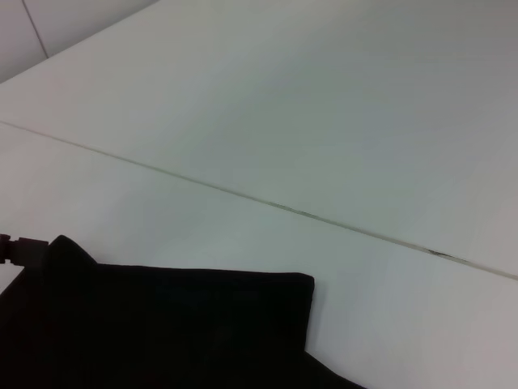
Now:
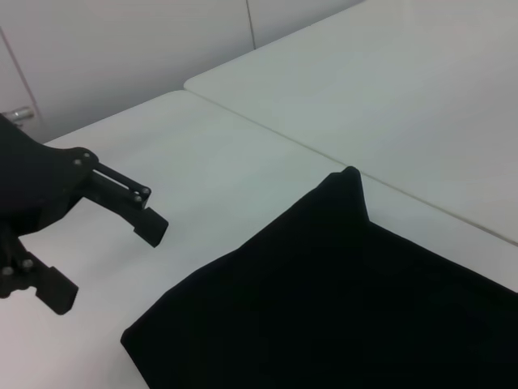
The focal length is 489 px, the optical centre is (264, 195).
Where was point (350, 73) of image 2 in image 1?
[148, 73]
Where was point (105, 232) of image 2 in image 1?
out of view
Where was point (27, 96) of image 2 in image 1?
out of view
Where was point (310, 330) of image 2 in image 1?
[107, 348]
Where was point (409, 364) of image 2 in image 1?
[209, 355]
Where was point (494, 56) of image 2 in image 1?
[281, 43]
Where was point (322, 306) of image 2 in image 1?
[120, 319]
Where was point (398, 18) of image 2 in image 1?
[194, 15]
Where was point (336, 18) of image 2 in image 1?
[133, 20]
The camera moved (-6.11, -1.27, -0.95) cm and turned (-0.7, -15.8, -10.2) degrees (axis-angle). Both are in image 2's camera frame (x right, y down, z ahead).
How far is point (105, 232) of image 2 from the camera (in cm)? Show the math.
In image 1: out of view, so can't triangulate
Depth by eye ≈ 50.8 cm
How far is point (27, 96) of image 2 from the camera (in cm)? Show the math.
In image 1: out of view, so can't triangulate
Depth by eye ≈ 72.9 cm
